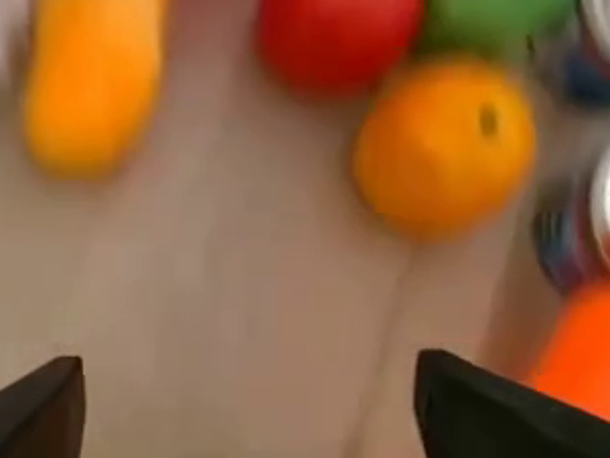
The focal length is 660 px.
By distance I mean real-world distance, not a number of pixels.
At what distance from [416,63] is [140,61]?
0.147 meters

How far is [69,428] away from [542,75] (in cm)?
34.0

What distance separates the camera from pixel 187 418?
0.881ft

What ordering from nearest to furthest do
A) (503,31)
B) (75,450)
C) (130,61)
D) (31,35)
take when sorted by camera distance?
(75,450)
(130,61)
(31,35)
(503,31)

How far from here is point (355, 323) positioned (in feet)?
1.004

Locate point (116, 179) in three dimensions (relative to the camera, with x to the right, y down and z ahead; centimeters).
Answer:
(-8.4, -2.2, 28.2)

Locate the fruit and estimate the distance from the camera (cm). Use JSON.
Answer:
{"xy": [100, 31], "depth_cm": 24.5}

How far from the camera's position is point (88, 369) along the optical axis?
259 millimetres

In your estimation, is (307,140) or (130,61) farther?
(307,140)

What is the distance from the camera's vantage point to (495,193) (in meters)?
0.280

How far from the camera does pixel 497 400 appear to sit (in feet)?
0.290

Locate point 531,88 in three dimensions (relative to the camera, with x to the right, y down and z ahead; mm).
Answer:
(115, -73, 372)

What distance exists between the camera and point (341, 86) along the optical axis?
297mm

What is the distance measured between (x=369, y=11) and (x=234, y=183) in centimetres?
9.2

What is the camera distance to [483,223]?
342 millimetres

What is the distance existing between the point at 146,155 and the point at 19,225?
6.5 centimetres

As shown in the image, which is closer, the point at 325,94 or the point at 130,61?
the point at 130,61

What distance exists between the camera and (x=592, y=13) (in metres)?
0.343
